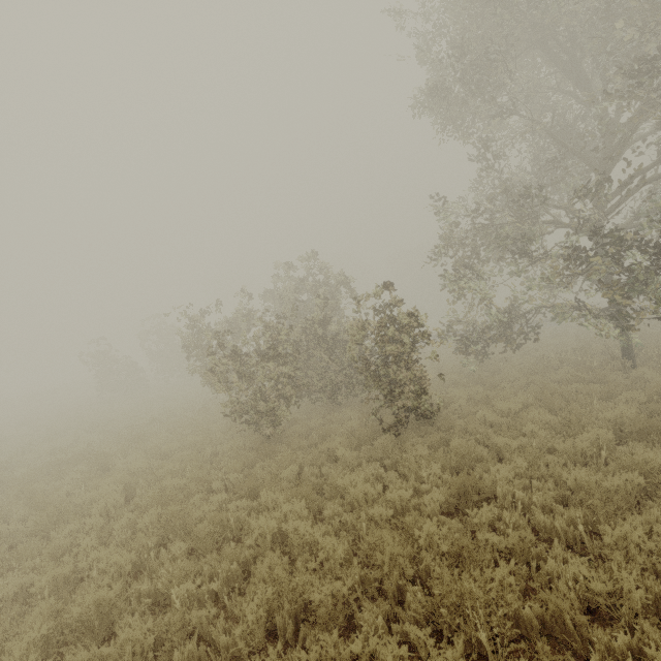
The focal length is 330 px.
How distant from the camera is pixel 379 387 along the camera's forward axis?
923cm

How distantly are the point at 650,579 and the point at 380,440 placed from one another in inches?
218

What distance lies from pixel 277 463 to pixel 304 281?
968 cm

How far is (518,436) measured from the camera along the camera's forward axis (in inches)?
319

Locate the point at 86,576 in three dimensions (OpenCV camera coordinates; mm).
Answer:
(-4255, 4291, 5758)

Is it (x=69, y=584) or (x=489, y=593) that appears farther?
(x=69, y=584)

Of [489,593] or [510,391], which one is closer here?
[489,593]

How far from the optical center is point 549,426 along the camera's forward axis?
8.61 m

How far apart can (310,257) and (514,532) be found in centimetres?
1364

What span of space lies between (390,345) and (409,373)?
873 millimetres

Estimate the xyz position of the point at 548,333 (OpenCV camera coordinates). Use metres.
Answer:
(15.36, 0.18, 23.23)

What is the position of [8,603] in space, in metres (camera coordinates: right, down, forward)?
(-5.29, 4.49, 5.43)

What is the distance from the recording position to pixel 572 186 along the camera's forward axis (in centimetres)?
1277

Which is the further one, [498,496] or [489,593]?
[498,496]

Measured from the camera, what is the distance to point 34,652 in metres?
4.12

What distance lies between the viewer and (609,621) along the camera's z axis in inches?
148

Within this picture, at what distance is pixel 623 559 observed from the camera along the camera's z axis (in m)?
3.95

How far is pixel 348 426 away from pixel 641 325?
20.8 m

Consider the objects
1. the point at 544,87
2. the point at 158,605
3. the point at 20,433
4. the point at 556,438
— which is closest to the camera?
the point at 158,605

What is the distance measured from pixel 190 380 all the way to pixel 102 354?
755cm

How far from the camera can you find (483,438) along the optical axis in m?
8.75

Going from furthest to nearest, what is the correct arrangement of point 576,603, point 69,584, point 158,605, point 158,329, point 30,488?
point 158,329, point 30,488, point 69,584, point 158,605, point 576,603

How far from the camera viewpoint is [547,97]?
15.0 metres
